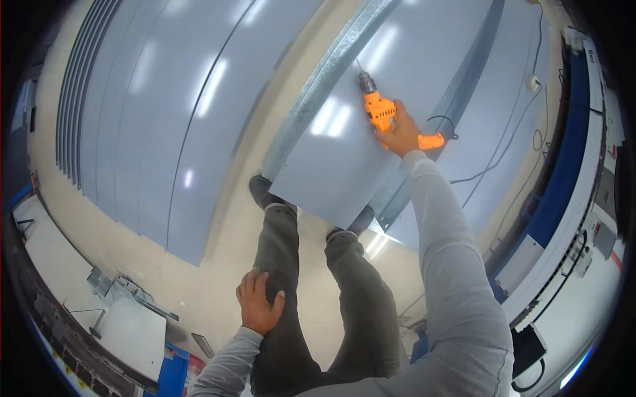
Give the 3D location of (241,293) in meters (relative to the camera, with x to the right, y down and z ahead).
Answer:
(-0.204, 0.261, 0.453)

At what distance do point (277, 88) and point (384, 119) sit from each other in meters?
0.439

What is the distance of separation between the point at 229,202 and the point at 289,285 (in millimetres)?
483

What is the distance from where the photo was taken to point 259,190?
0.816 meters

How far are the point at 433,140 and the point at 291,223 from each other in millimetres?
588

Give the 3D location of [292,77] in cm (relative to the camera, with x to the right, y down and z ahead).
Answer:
(-10.4, -43.3, 68.1)

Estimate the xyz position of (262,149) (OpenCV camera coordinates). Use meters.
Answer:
(-0.229, -0.169, 0.780)

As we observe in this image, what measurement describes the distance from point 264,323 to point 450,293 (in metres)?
0.398

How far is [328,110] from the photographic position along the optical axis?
11.017 ft

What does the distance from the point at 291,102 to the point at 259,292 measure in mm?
648

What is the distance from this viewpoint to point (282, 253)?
2.134 feet

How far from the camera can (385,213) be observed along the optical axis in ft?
2.988

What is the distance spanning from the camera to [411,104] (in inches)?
70.92

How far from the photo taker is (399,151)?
18.92 inches

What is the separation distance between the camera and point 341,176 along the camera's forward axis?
602mm

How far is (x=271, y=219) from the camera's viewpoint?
0.758 metres

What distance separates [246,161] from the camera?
79.6 centimetres

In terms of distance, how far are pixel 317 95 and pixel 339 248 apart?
60.3 cm
